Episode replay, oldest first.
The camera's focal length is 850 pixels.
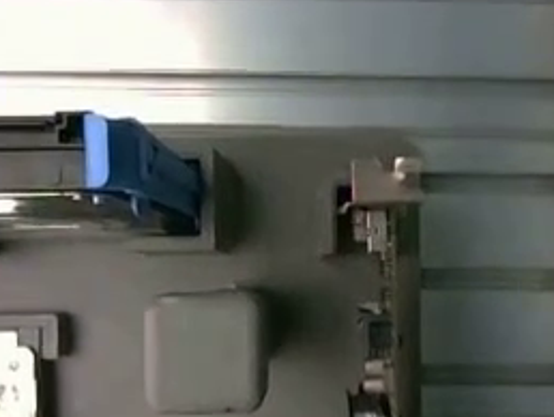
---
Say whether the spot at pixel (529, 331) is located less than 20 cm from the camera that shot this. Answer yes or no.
No
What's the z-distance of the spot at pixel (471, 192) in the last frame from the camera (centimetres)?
From the lens, the spot at pixel (471, 192) in the last frame is about 34.8 cm away.
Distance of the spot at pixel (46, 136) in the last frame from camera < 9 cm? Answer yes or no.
No
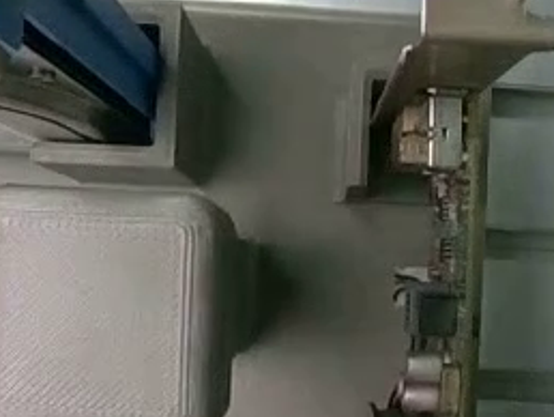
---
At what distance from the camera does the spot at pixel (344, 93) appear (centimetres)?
The depth at the spot at pixel (344, 93) is 23.7 cm.
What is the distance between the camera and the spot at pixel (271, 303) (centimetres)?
The image puts the spot at pixel (271, 303) at a depth of 23.4 cm.
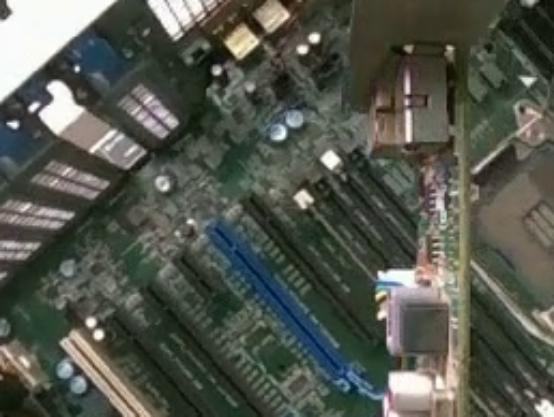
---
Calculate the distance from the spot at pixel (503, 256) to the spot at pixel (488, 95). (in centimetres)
Taking depth into account, the spot at pixel (503, 256) and the spot at pixel (488, 95) are 7.5 cm apart.
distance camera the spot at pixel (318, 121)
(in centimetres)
The distance from the camera to the spot at pixel (318, 121) comes out to 39.7 cm.
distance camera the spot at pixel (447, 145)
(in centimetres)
In this image, the depth of the spot at pixel (447, 145) is roughly 13.1 cm.
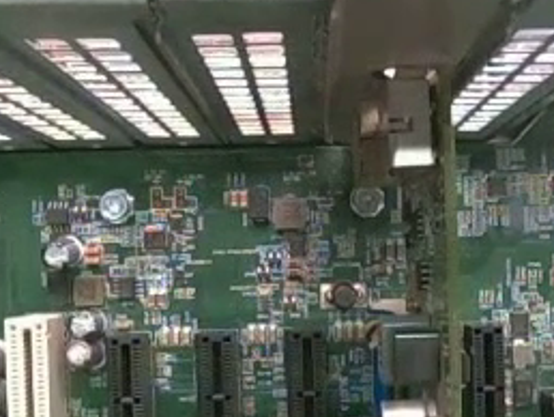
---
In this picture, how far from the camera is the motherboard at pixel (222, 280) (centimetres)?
The motherboard at pixel (222, 280) sits 20.0 cm from the camera.
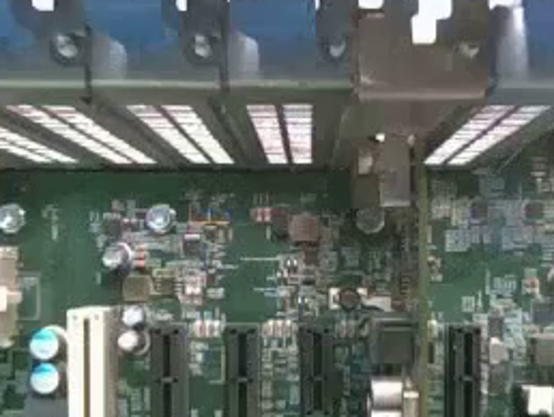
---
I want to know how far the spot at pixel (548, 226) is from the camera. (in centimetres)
The spot at pixel (548, 226) is at a depth of 23.6 cm.
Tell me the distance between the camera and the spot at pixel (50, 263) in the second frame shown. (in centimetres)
The distance from the camera to the spot at pixel (50, 263) in the second frame shown comes out to 9.4 cm.
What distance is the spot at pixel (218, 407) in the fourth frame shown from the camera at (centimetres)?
Relative to the camera, the spot at pixel (218, 407) in the fourth frame shown sits at a depth of 19.6 cm.
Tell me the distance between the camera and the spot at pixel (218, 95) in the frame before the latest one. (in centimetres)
Looking through the camera, the spot at pixel (218, 95) in the frame before the latest one is about 14.6 cm away.
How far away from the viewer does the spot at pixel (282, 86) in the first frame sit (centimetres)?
The spot at pixel (282, 86) in the first frame sits 35.6 cm from the camera.
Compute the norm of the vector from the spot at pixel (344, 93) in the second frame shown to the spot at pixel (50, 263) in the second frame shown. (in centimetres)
Between the spot at pixel (344, 93) in the second frame shown and the spot at pixel (50, 263) in the second frame shown, the distance is 15.4 cm.
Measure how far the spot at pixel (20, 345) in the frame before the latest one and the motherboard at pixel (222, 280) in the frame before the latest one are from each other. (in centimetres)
As the crow flies, the spot at pixel (20, 345) in the frame before the latest one to the motherboard at pixel (222, 280) in the frame before the latest one is 4.7 cm.
